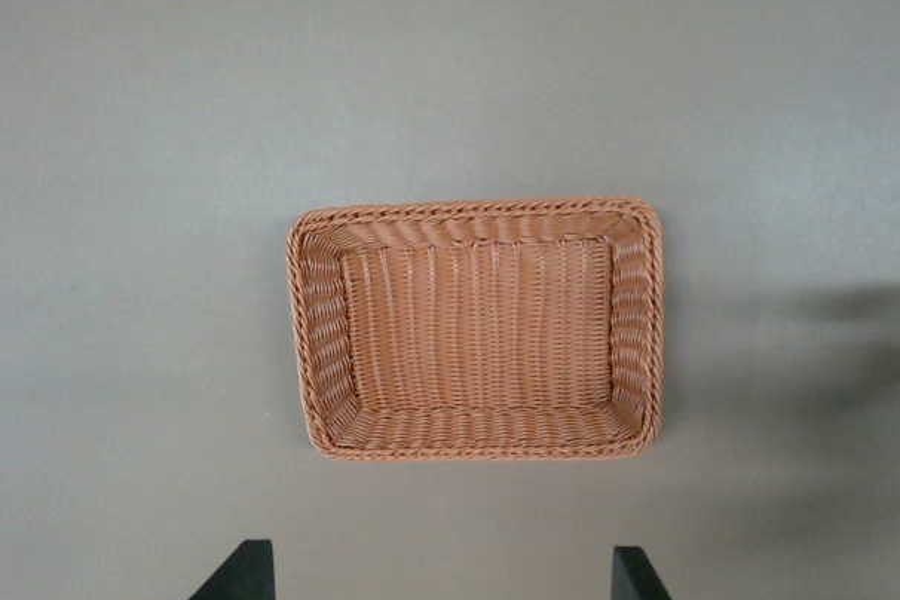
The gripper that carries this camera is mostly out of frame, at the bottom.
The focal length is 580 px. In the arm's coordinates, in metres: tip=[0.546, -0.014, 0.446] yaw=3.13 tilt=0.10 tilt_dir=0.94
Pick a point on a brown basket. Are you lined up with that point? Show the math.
Brown basket: pixel (467, 330)
Going straight down, the gripper lands at: (495, 346)
Offset right in the picture: about -0.029 m
Offset up in the picture: about 0.017 m
Picture right, in the arm's axes = (cos(yaw), sin(yaw)) = (cos(3.13), sin(3.13)) = (-1.000, 0.012)
Picture up, in the arm's axes = (-sin(yaw), cos(yaw)) = (-0.012, -1.000)
Move = offset right * picture right + offset up * picture up = -0.029 * (-1.000, 0.012) + 0.017 * (-0.012, -1.000) = (0.029, -0.017) m
Target = tip + move = (0.546, -0.014) + (0.029, -0.017) = (0.575, -0.031) m
Length of the move = sqrt(0.029^2 + (-0.017)^2) = 0.034 m
Lined up (within 0.02 m)? 0.034 >= 0.02, so no
